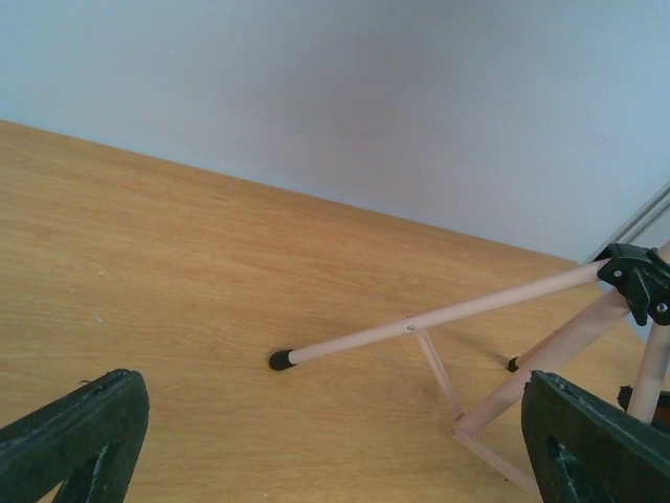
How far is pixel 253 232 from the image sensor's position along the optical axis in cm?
57.1

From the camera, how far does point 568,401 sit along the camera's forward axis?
0.075 meters

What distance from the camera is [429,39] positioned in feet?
1.829

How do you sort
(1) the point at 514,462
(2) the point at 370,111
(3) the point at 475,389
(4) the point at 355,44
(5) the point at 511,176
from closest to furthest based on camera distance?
(1) the point at 514,462
(3) the point at 475,389
(4) the point at 355,44
(2) the point at 370,111
(5) the point at 511,176

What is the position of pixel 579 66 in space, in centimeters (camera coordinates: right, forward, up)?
(37.5, 61.3, 27.5)

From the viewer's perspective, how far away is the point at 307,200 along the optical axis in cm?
68.3

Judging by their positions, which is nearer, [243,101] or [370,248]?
[243,101]

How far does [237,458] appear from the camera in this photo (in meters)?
0.344

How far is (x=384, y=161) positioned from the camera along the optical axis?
2.235 ft

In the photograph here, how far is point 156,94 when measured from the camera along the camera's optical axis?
55.9cm

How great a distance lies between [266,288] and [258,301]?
0.083 feet

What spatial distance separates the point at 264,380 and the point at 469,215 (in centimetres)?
54.0

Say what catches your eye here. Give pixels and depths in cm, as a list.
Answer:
- black-footed leg [440, 313]: 33.5 cm

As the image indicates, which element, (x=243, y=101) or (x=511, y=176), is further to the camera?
(x=511, y=176)

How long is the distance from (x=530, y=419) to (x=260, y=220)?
530mm

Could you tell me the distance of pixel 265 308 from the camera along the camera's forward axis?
1.563 ft

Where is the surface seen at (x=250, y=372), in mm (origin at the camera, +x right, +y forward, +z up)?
(-81, 409, -124)

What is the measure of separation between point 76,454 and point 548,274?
0.886m
